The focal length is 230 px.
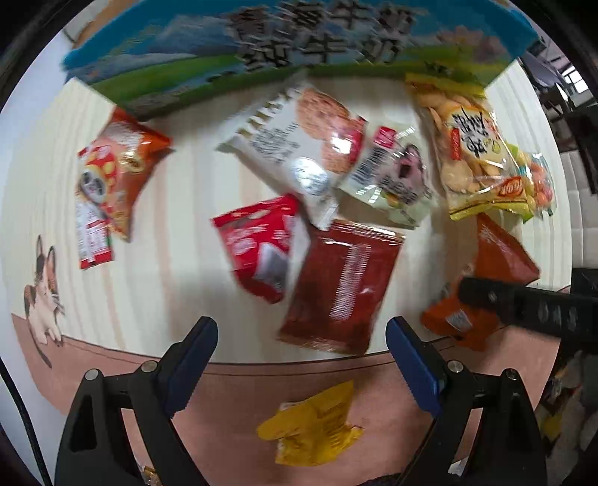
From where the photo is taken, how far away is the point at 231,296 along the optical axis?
0.15 metres

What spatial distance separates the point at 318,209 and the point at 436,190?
0.306ft

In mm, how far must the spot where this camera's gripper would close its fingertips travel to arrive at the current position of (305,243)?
46

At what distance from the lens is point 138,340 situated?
6.14 inches

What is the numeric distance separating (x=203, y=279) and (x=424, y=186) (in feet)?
0.57

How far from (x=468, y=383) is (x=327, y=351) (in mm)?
112

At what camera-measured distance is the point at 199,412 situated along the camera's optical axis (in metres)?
0.16

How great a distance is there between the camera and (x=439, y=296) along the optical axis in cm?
15.1

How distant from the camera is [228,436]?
158 mm

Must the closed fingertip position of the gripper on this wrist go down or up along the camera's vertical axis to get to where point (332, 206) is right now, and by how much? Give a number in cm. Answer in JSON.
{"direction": "up", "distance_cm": 6.6}

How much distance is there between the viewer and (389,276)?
0.15 metres

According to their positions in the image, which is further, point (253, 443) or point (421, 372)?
point (253, 443)

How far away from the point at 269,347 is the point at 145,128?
0.20 metres

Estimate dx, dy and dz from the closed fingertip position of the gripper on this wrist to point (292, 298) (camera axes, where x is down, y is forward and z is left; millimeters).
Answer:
(-5, 22, 5)

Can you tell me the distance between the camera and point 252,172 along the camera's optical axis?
151mm

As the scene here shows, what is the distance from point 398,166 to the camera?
148 mm

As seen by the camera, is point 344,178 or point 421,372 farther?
point 344,178

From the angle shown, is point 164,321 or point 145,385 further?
point 164,321

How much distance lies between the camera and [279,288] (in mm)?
152

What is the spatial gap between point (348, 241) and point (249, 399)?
14.5 centimetres

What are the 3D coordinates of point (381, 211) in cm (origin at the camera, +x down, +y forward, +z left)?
(-2.9, 14.9, -5.6)

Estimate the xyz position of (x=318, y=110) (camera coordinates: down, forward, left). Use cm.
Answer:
(-10.4, 14.5, -1.3)

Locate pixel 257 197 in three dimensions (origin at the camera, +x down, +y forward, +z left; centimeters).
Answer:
(-3.8, 15.1, 2.9)

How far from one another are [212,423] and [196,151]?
0.767 feet

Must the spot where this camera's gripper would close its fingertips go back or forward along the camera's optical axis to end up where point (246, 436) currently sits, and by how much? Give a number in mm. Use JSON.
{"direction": "forward", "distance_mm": 27}
